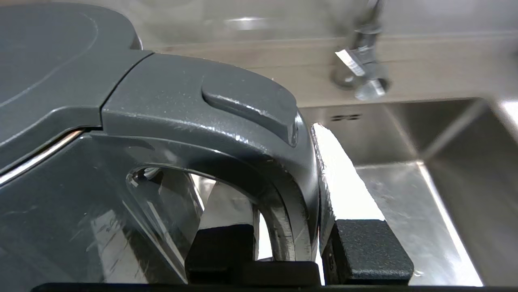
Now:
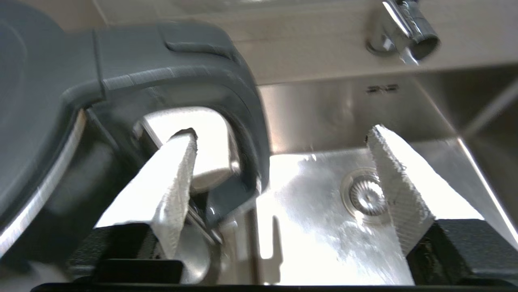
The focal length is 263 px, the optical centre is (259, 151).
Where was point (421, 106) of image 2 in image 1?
[381, 133]
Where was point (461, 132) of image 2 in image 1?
[420, 155]
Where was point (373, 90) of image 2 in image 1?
[337, 119]
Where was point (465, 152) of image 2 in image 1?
[423, 173]
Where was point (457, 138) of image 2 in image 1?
[416, 161]
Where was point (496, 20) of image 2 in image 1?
[445, 60]
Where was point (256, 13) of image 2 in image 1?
[231, 46]
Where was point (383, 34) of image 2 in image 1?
[345, 70]
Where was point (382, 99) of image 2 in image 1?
[346, 126]
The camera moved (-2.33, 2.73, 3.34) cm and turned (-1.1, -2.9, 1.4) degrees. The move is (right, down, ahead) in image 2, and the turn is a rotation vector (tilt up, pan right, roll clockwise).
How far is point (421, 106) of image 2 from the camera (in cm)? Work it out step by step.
Same point in image 1: (381, 133)
Lens distortion: small
With the camera's turn undone = (381, 133) rotated by (1.1, 2.9, -1.4) degrees = (397, 124)
Shift in x = 397 - 421 = -24 px
Pixels from centre = 397 - 259 = 138 px
Depth = (focal length * move right - pixels from centre * move ahead) / shift = (263 * (-2.33) - 138 * 3.34) / (-24) = (-612.79 - 460.92) / (-24) = -1073.71 / (-24) = 44.7 cm
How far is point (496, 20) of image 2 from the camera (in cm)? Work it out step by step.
Same point in image 1: (445, 60)
Lens distortion: small
With the camera's turn undone = (445, 60) rotated by (1.1, 2.9, -1.4) degrees = (465, 46)
Shift in x = 465 - 496 = -31 px
Pixels from centre = 465 - 259 = 206 px
Depth = (focal length * move right - pixels from centre * move ahead) / shift = (263 * (-2.33) - 206 * 3.34) / (-31) = (-612.79 - 688.04) / (-31) = -1300.83 / (-31) = 42.0 cm
